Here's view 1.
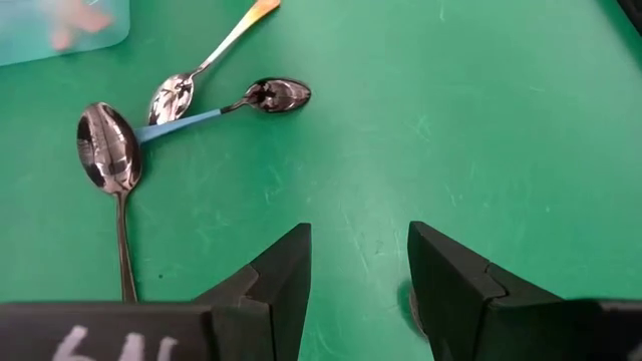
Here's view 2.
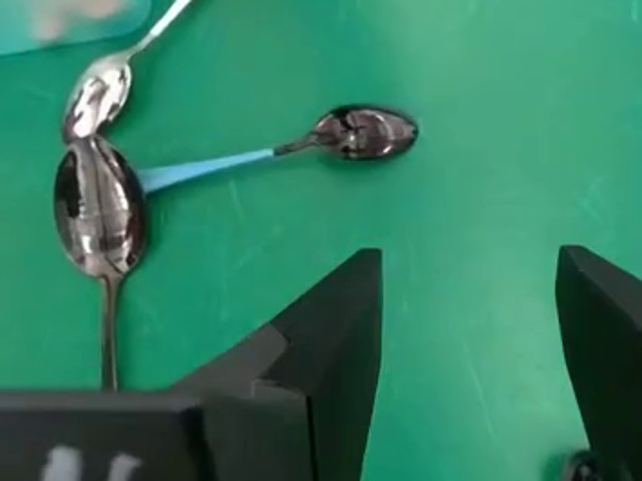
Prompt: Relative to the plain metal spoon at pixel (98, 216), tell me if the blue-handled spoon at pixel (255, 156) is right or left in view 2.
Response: right

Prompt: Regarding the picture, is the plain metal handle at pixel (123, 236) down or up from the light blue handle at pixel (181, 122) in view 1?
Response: down

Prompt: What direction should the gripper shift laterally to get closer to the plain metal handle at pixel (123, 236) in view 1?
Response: left

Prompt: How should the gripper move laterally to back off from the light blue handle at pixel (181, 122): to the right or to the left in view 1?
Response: right

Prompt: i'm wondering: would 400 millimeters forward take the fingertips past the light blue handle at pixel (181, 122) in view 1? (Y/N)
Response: Y

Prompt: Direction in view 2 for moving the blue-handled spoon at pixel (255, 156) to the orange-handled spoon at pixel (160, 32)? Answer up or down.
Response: up

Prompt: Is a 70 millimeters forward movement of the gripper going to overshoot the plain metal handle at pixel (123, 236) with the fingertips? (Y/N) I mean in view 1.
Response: N

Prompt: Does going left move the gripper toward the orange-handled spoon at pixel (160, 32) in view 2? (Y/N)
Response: Y

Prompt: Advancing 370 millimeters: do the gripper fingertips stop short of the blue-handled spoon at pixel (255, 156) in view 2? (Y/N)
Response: N

